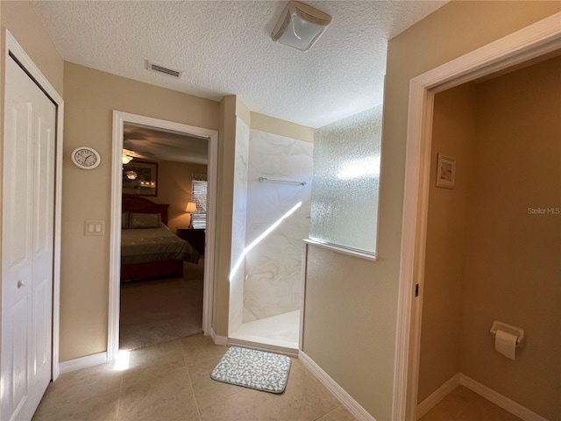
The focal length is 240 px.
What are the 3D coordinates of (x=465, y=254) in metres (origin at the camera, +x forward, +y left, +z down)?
(1.86, -1.45, 0.35)

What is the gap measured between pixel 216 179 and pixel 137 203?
3.89 m

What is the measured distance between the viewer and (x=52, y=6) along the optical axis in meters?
1.27

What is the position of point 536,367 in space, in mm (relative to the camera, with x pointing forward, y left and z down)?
(1552, -1677, 1027)

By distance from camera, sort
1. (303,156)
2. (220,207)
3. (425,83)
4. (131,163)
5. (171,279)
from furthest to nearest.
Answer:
(131,163) > (171,279) > (303,156) > (220,207) > (425,83)

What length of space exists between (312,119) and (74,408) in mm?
3095

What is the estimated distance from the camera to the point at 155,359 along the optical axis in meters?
2.03

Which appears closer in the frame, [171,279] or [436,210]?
[436,210]

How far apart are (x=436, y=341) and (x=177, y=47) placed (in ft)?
8.98

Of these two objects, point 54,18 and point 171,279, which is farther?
point 171,279

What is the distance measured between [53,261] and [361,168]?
236cm

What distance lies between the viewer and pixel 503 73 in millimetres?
1652

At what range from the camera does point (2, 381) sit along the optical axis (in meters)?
1.10

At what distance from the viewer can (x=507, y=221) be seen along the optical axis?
5.49 ft

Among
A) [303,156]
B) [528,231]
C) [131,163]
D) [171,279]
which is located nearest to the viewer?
[528,231]

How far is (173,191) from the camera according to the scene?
5824 millimetres

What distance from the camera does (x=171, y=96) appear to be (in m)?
2.18

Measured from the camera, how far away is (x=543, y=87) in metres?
1.54

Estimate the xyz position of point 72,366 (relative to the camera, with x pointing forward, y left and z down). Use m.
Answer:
(1.86, 1.63, 1.22)

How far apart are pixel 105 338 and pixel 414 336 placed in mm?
2331

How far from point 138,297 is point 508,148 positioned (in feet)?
13.8

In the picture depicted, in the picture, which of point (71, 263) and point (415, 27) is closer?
point (415, 27)

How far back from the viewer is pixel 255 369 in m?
1.94
